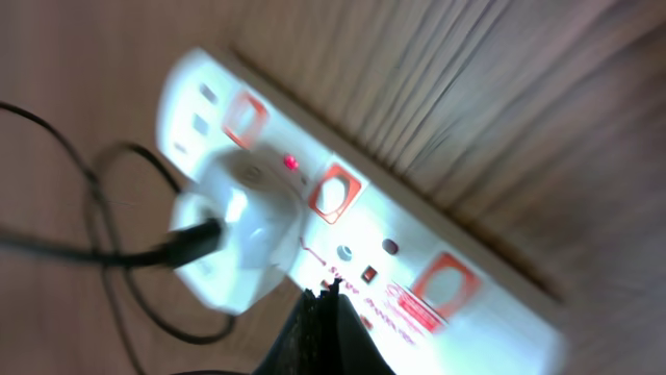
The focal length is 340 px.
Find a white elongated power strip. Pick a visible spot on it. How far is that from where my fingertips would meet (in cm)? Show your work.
Where the fingertips would meet: pixel (329, 310), depth ≈ 9.5 cm
White elongated power strip: pixel (459, 318), depth ≈ 12.0 cm
Ahead = object depth - fingertip depth = 12.0 - 9.5 = 2.5 cm
Right of the fingertips ≈ 4.6 cm
Down from the fingertips ≈ 1.2 cm
Straight-line distance = √(ahead² + right² + down²) = √(2.5² + 4.6² + 1.2²) = 5.4 cm
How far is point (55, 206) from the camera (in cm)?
39.5
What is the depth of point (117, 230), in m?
0.319
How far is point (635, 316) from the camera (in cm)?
11.4
